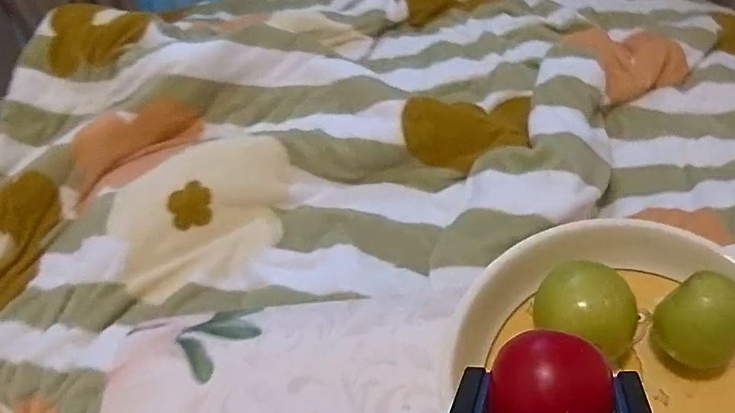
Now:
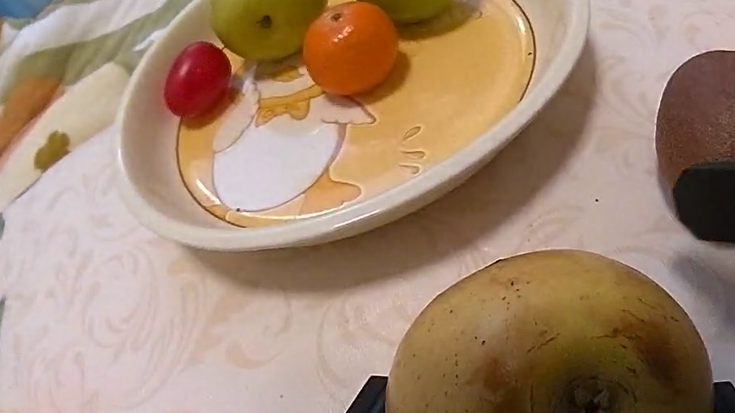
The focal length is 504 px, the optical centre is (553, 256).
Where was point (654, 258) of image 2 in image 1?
out of view
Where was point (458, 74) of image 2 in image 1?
out of view
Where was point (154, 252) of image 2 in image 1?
out of view
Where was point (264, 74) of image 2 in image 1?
hidden
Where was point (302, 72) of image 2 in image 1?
hidden
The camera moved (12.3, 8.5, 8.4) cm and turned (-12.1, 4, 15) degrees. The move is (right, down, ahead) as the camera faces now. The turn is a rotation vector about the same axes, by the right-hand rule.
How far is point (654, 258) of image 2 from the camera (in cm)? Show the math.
Same point in image 1: out of view, so can't triangulate
Depth by eye ~ 15.6 cm
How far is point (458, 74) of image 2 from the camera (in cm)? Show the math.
Same point in image 1: out of view, so can't triangulate
Depth by eye ~ 18.6 cm
